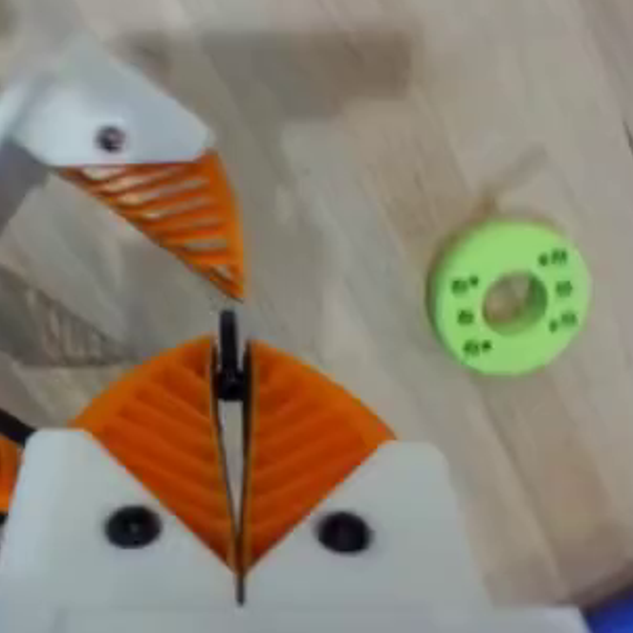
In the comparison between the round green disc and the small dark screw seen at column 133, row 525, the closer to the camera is the small dark screw.
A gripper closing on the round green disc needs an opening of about 3.4 in.
